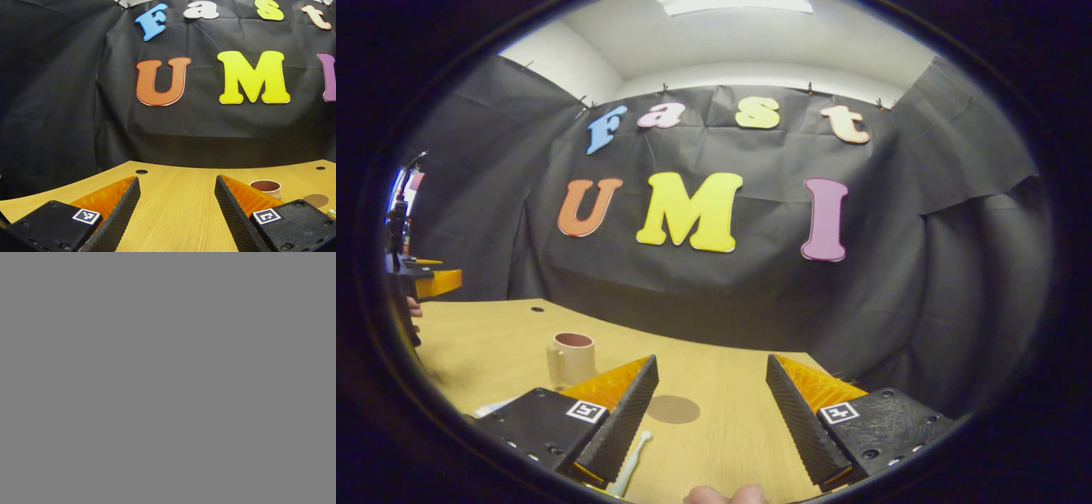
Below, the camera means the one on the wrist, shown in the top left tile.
real distance the beige cup at [264, 186] to the wooden desktop at [177, 222] (centimetres): 24.2
distance camera to the surface at [180, 73] (centimetres): 72.2
depth diff the surface at [97, 138] - the wooden desktop at [177, 222] (centimetres): 55.1
camera depth of the surface at [162, 147] (centimetres): 74.7
camera-to-beige cup at [264, 186] distance (centimetres): 32.1
